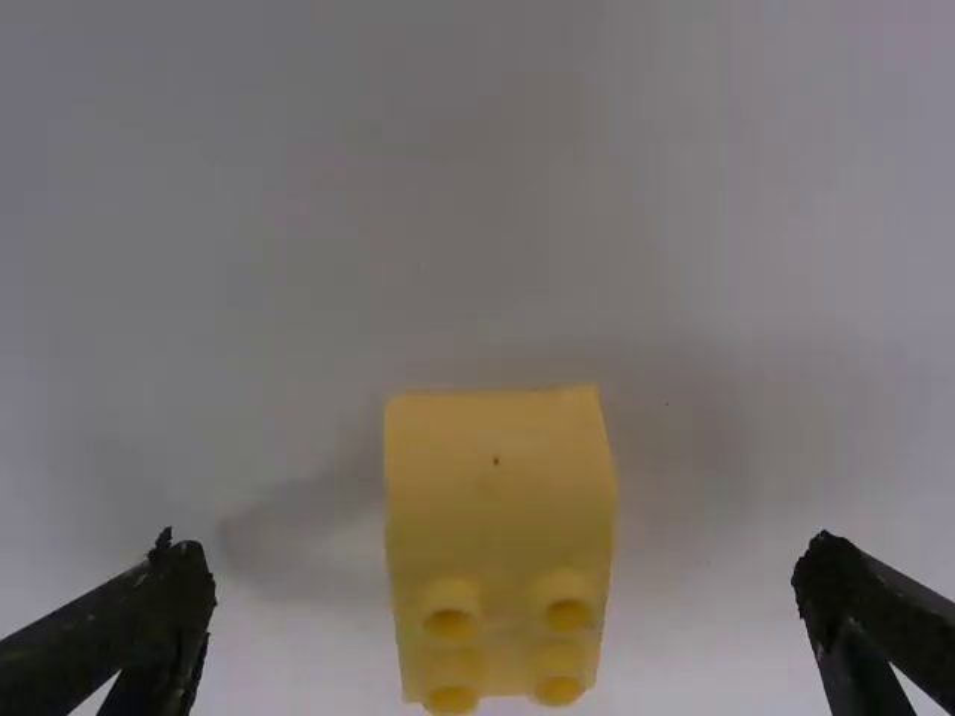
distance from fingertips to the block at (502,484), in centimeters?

2.6 cm.

